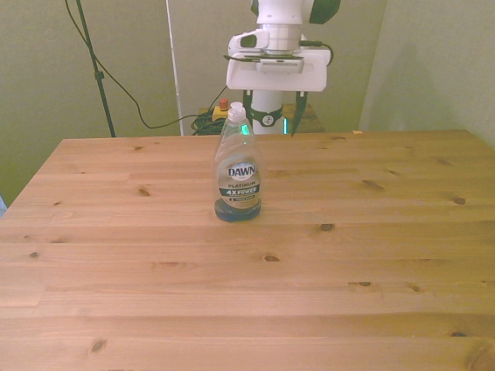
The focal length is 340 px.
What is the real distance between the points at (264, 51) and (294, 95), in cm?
10.7
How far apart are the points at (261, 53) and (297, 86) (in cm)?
9.7
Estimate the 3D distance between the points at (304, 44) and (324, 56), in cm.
4.4
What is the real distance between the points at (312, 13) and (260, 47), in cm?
14.9
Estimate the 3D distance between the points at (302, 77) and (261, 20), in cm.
13.3
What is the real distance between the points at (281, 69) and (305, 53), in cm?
5.3
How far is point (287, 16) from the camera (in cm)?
61.4
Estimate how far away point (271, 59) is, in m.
0.665
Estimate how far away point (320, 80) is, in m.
0.670
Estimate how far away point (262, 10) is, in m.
0.632
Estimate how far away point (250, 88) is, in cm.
69.7
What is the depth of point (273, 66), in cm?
67.2
